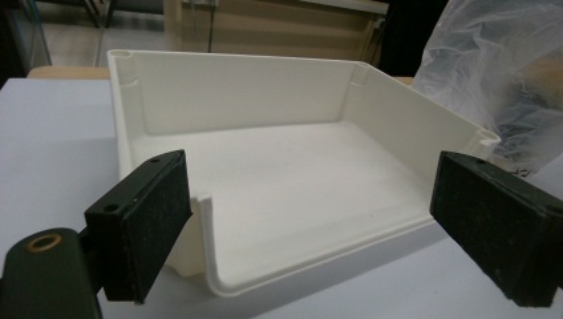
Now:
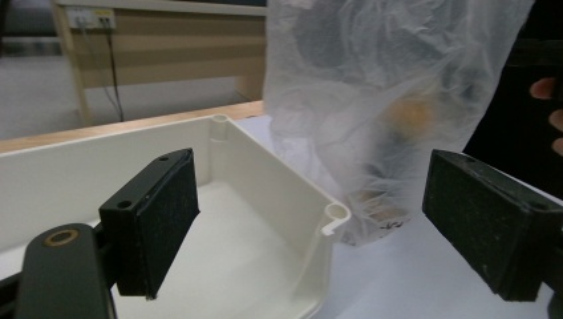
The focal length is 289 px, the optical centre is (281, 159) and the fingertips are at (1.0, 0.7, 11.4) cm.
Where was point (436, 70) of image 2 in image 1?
out of view
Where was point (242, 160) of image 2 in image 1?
[379, 101]
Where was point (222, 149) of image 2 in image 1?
[359, 92]
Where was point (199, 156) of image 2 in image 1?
[336, 96]
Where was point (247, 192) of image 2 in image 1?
[377, 130]
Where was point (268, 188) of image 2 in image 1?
[405, 124]
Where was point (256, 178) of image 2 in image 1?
[392, 116]
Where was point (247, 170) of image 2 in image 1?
[383, 110]
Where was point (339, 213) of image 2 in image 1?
[490, 136]
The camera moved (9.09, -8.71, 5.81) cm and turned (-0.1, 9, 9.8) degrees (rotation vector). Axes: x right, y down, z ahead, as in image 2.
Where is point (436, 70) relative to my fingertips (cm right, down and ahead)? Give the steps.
Match in image 1: out of view, so can't triangulate
Depth ≈ 14.1 cm
Right of the camera = (x − centre x) × depth / focal length = (436 − 281) × 14.1 / 289 = 7.6 cm
Down from the camera = (y − centre y) × depth / focal length = (70 − 159) × 14.1 / 289 = -4.3 cm
Offset = (right, down, depth) − fingertips = (7.6, -4.3, 14.1) − (1.0, 0.7, 11.4) = (6.6, -5.0, 2.7) cm
Would closing now pinch that exact spot? no
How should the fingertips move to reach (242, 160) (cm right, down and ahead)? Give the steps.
Match in image 1: (379, 101)
Lens distortion: small
Without the rotation = (379, 101) rotated by (0.1, -9, -9.8) degrees = (320, 91)
Shift in x = 320 − 242 = 78 px
Pixels from centre = 320 − 281 = 39 px
Depth = (focal length × move right − pixels from centre × move ahead) / shift = (289 × 9.09 − 39 × 5.81) / 78 = (2627.01 − 226.59) / 78 = 2400.42 / 78 = 30.8 cm
Right of the camera = (x − centre x) × depth / focal length = (242 − 281) × 30.8 / 289 = -4.2 cm
Down from the camera = (y − centre y) × depth / focal length = (160 − 159) × 30.8 / 289 = 0.1 cm
Offset = (right, down, depth) − fingertips = (-4.2, 0.1, 30.8) − (1.0, 0.7, 11.4) = (-5.2, -0.6, 19.4) cm
Would closing now pinch that exact spot? no
